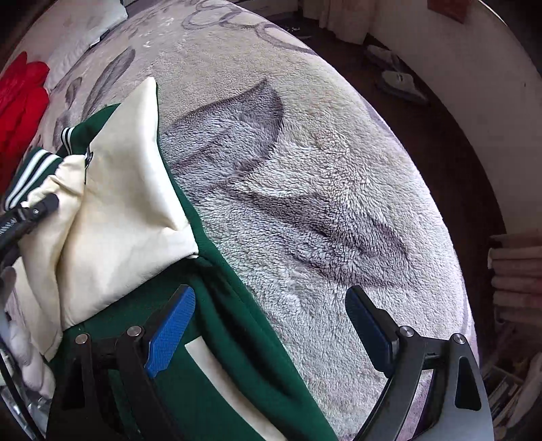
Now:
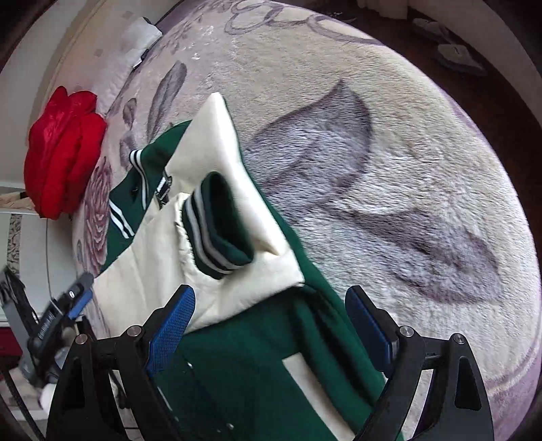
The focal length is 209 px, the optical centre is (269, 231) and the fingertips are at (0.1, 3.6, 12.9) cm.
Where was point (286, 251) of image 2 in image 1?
[185, 226]
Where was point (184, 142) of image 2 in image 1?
[111, 121]
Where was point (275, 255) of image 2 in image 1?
[174, 230]
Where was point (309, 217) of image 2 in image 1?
[210, 198]
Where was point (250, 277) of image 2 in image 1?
[147, 250]
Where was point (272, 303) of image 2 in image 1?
[165, 276]
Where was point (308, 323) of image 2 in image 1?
[204, 301]
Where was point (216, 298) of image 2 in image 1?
[114, 273]
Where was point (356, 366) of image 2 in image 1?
[261, 350]
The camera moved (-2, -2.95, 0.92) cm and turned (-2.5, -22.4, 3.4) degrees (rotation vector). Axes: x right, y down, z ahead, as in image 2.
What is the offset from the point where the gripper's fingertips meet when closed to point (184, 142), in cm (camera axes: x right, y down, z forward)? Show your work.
Match in image 1: (111, 121)
Lens distortion: too large to triangulate
Estimated depth ≈ 24.0 cm
Right of the camera ≈ -11.2 cm
Down from the camera ≈ -11.6 cm
From the fingertips = (right, down, depth) − fingertips = (-11.2, -11.6, 24.0) − (0.1, 3.6, 12.9) = (-11.3, -15.2, 11.1) cm
Would the fingertips close on that exact spot? no
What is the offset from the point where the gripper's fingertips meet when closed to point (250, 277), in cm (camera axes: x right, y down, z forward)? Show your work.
Match in image 1: (147, 250)
Lens distortion: significant, but it mostly cancels in the depth
Without the rotation = (147, 250) rotated by (2.5, 22.4, -3.4) degrees = (241, 243)
Parallax in y = 243 − 277 = -34 px
Pixels from centre = 243 − 231 = 12 px
Depth = (focal length × move down − pixels from centre × move ahead) ÷ parallax = (209 × (-2.95) − 12 × 0.92) ÷ (-34) = (-616.55 − 11.04) ÷ (-34) = -627.59 ÷ (-34) = 18.5 cm
Right of the camera ≈ -1.8 cm
Down from the camera ≈ 4.2 cm
From the fingertips = (right, down, depth) − fingertips = (-1.8, 4.2, 18.5) − (0.1, 3.6, 12.9) = (-1.9, 0.6, 5.6) cm
Would the fingertips close on that exact spot? no
